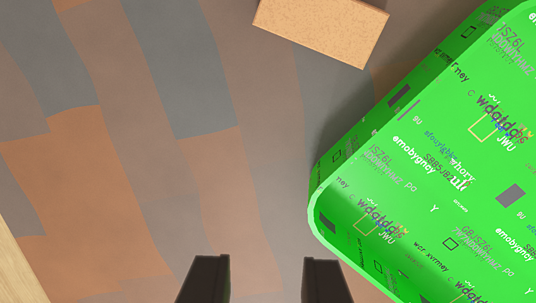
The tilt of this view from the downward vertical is 25°.
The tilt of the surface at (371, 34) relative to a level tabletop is 0°.
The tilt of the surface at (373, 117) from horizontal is 90°.
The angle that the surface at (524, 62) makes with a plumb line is 90°.
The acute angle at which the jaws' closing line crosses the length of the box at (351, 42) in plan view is 19°.
